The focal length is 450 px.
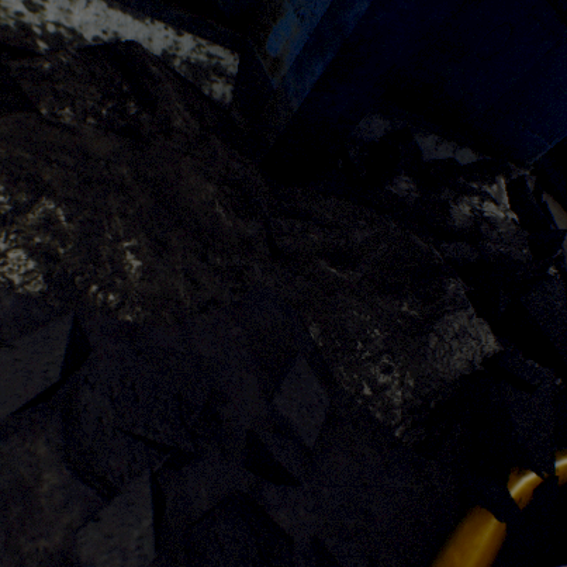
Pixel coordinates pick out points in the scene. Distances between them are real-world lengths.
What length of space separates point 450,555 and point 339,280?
1.83 feet

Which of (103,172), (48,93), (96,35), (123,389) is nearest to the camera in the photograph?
(123,389)

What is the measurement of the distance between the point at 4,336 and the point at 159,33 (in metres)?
0.73

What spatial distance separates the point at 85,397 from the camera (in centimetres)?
51

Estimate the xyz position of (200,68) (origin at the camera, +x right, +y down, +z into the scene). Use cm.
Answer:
(-19, -48, 108)

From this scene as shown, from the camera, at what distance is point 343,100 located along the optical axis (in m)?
0.97

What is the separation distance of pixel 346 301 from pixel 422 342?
0.61ft

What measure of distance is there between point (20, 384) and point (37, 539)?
169mm

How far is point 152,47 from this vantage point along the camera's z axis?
3.28ft

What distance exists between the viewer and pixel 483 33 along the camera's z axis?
4.66 ft

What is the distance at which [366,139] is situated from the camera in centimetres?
150

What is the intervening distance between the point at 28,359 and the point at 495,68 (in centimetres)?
166

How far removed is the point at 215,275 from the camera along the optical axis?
82 cm

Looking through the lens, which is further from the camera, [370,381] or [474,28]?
[474,28]

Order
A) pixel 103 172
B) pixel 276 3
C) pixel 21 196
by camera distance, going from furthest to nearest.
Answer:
pixel 276 3
pixel 103 172
pixel 21 196

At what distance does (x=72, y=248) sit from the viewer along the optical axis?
65 centimetres

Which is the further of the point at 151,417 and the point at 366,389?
the point at 366,389

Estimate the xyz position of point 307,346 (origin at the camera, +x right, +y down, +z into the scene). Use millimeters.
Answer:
(47, 130, 877)

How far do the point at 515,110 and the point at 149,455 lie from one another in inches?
74.7

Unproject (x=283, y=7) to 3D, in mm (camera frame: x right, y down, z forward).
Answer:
(0, -570, 1017)

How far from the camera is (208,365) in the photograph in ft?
2.18

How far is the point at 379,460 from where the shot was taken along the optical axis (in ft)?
2.64

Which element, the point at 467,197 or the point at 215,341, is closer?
the point at 215,341
